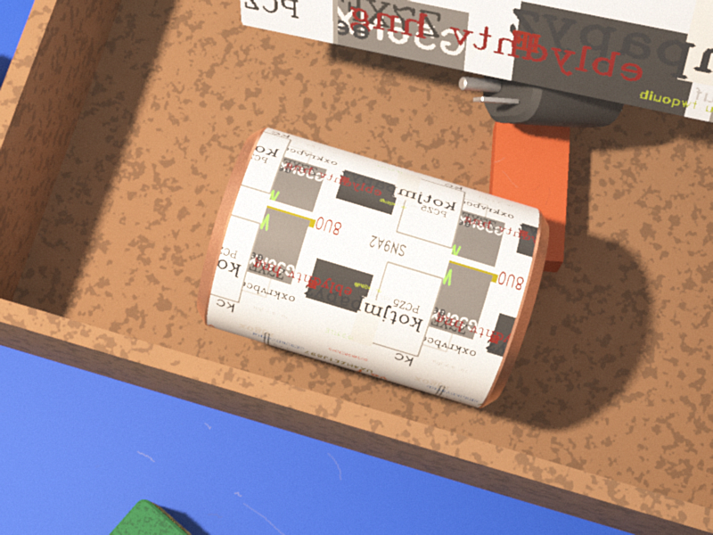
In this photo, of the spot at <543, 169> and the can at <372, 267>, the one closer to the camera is the can at <372, 267>.
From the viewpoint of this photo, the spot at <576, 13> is 45.6 cm away.
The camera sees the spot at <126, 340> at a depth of 46.3 cm.
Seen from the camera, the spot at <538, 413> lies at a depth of 52.9 cm.
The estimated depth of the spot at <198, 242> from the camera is 54.6 cm.
